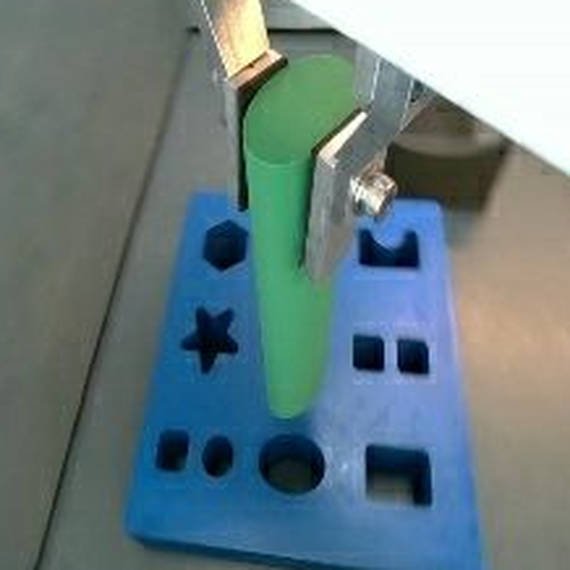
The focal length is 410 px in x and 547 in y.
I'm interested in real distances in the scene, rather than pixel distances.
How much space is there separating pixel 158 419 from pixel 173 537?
0.063m

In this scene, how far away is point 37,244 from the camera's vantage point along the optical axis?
13.65 inches

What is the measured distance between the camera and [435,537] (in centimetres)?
25.6

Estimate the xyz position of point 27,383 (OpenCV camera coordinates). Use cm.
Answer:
(-20.8, 5.9, 31.5)

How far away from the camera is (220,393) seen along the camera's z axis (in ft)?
0.984

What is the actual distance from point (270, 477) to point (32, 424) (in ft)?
0.631

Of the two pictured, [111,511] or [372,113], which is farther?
[111,511]

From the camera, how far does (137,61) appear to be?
48.8 centimetres

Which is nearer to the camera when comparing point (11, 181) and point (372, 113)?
point (372, 113)

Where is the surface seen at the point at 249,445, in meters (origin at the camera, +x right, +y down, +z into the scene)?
(-0.025, 0.084, 0.283)

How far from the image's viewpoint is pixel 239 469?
276 millimetres

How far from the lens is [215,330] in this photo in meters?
0.340

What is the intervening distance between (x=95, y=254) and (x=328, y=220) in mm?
329

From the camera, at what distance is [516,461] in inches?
12.72

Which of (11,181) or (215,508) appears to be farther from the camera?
(11,181)

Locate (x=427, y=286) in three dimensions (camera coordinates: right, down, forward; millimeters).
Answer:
(114, 1, 335)

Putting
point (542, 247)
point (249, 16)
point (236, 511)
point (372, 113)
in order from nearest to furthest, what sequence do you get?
1. point (372, 113)
2. point (249, 16)
3. point (236, 511)
4. point (542, 247)

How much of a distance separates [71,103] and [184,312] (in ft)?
0.710

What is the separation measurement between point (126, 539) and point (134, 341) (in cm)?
13.2

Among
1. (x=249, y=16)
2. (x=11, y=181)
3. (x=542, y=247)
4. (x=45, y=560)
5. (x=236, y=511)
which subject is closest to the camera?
(x=249, y=16)

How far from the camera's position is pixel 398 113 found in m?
0.099

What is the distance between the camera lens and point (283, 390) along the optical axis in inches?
9.08

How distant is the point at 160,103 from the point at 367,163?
454 millimetres
